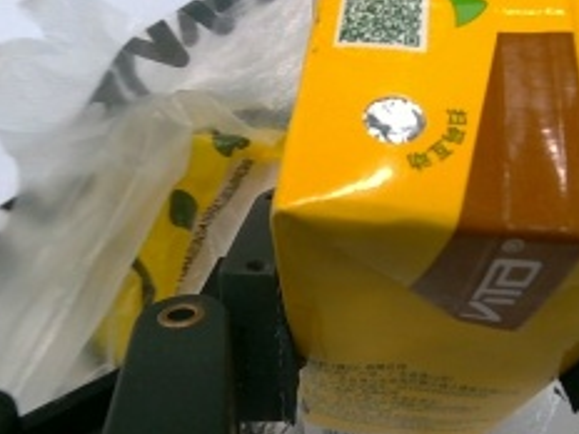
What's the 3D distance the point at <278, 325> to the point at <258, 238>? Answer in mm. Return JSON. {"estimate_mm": 15}
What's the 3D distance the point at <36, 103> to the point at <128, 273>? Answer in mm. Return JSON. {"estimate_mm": 45}
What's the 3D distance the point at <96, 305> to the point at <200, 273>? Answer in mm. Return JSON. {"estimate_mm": 37}
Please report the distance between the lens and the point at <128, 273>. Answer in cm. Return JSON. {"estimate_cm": 12.7}
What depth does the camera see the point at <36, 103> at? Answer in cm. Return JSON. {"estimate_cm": 13.4}
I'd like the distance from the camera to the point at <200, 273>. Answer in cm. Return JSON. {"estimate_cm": 15.4}
